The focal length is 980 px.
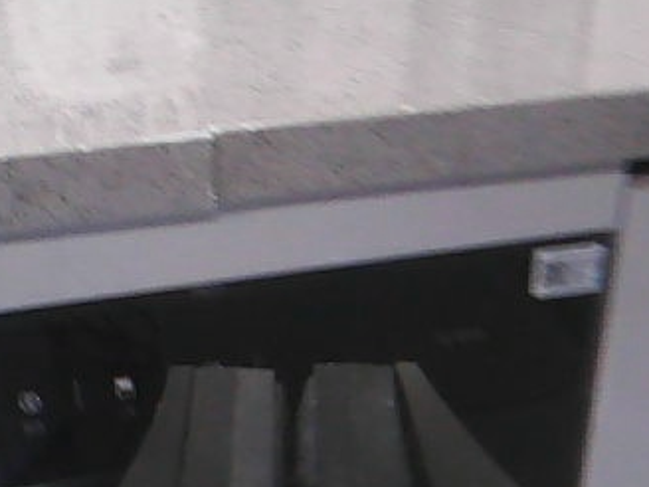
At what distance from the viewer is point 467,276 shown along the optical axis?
0.538 m

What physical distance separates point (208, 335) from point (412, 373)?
405 mm

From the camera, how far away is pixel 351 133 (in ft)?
1.505

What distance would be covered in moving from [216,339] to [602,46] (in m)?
0.266

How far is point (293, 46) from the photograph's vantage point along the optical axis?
542mm

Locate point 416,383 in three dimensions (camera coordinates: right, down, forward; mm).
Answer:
(10, 16, 112)

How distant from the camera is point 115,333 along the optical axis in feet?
1.628

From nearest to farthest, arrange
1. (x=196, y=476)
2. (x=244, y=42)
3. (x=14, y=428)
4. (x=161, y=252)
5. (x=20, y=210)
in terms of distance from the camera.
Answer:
(x=196, y=476), (x=20, y=210), (x=161, y=252), (x=14, y=428), (x=244, y=42)

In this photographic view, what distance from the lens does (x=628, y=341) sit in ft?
1.939

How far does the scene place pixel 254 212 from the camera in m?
0.475

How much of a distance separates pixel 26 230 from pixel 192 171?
0.079 m

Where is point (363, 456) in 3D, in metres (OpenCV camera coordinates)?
(0.004, 0.021, 0.099)

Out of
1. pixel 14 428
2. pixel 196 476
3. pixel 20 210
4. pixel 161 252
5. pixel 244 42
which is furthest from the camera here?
pixel 244 42

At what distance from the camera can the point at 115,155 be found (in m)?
0.430

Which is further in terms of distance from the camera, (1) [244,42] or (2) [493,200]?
(1) [244,42]

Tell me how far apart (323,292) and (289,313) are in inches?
0.83

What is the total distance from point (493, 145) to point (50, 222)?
0.215m

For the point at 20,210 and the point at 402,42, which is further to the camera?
the point at 402,42

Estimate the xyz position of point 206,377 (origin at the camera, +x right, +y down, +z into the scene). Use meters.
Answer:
(-0.013, 0.015, 0.112)

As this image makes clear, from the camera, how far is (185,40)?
21.66 inches

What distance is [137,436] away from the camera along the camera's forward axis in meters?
0.530

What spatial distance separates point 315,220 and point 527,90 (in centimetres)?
12.3
